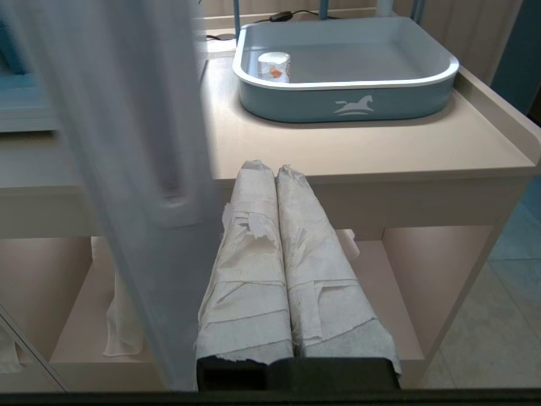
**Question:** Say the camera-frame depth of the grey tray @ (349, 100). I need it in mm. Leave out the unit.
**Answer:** 533

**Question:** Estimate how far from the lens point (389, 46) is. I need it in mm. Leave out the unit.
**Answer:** 783

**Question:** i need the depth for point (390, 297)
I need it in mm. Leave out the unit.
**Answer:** 910

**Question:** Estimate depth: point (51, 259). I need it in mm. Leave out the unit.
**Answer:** 796

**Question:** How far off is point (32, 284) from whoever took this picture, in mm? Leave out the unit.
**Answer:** 724

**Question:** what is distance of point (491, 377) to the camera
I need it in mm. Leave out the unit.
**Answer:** 1169

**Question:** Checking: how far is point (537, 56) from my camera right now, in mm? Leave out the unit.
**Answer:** 1757

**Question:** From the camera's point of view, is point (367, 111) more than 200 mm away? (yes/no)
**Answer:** yes

